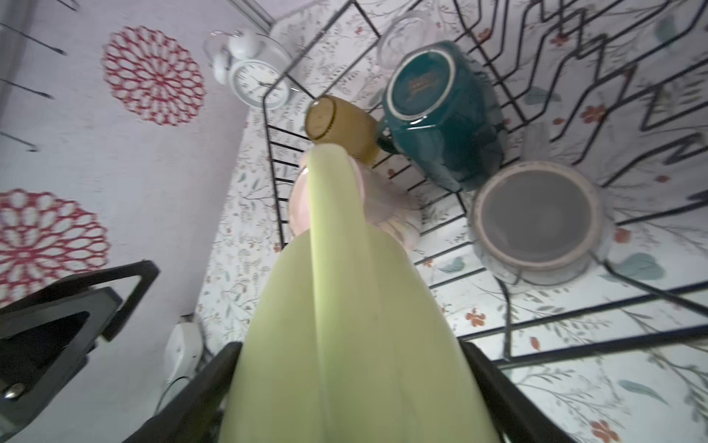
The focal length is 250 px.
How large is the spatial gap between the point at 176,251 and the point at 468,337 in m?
0.650

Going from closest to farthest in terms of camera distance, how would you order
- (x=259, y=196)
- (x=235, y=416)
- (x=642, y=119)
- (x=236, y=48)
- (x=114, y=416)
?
(x=235, y=416) → (x=642, y=119) → (x=236, y=48) → (x=259, y=196) → (x=114, y=416)

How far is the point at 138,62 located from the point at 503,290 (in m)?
0.705

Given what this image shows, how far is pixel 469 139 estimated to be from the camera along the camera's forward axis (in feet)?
0.574

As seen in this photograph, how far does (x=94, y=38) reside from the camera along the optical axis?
43.5 cm

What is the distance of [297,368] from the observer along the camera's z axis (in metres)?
0.063

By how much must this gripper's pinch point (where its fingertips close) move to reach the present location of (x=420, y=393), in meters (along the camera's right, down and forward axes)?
(0.016, -0.012, -0.036)

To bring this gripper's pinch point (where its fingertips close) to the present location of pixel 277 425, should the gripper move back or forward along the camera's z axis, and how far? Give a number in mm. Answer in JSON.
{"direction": "back", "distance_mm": 39}

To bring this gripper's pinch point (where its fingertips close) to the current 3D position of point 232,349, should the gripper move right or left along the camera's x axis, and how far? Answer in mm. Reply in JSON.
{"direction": "left", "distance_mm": 43}

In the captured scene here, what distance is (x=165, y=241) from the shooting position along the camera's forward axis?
0.581 meters

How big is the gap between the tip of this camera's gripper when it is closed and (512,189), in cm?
11.5

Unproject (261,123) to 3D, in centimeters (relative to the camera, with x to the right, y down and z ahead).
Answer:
(-19.8, -19.4, 55.0)

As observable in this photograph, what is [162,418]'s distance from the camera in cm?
6.1

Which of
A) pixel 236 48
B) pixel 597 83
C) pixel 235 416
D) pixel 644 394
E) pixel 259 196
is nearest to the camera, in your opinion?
pixel 235 416

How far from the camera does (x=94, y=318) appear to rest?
169 millimetres

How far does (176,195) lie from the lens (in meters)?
0.578

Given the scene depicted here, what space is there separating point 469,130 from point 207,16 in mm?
662

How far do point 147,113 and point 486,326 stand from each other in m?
0.683

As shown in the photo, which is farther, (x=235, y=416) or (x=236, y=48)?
(x=236, y=48)

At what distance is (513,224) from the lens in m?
0.132

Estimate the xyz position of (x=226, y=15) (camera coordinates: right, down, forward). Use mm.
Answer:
(-291, -438, 576)

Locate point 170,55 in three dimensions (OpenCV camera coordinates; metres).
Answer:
(-0.380, -0.316, 0.519)

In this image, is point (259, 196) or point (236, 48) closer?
point (236, 48)

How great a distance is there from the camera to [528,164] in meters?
0.133

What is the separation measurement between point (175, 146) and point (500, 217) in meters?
0.656

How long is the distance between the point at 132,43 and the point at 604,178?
740 millimetres

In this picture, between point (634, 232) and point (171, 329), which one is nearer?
point (634, 232)
